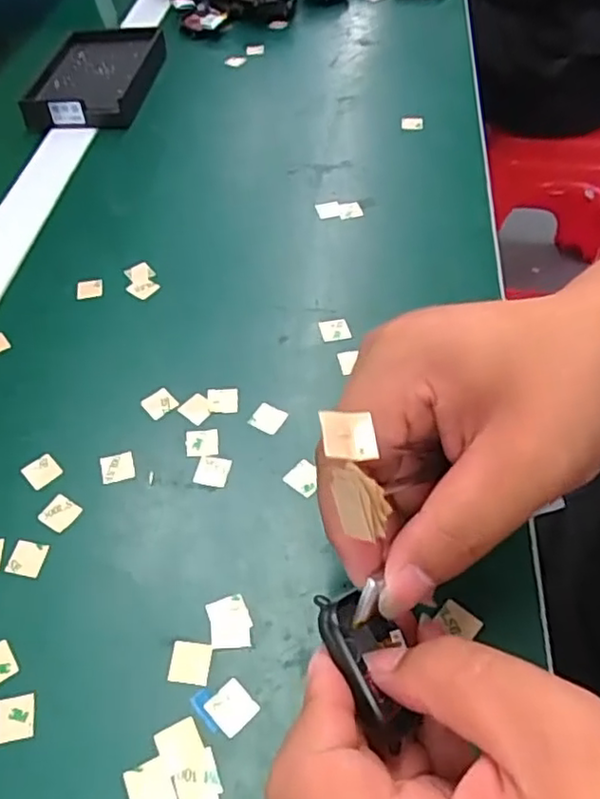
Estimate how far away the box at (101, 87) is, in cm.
55.2
